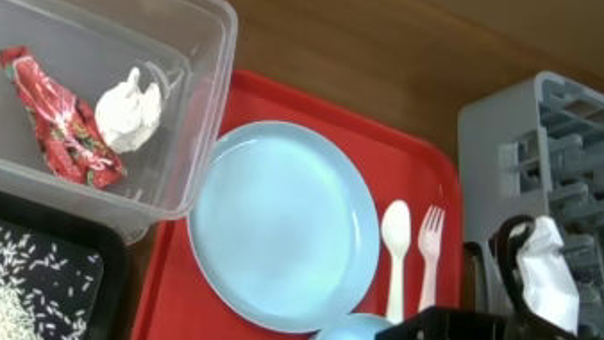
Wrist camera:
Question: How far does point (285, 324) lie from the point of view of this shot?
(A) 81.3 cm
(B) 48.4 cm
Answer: (B)

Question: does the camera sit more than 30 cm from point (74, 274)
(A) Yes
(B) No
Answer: (A)

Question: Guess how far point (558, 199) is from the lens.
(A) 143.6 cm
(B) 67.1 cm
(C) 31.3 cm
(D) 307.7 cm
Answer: (B)

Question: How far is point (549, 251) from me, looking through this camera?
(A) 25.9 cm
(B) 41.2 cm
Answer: (B)

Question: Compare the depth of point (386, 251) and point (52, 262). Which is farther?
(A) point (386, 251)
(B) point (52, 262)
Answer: (A)

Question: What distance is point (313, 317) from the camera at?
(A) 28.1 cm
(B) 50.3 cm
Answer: (B)

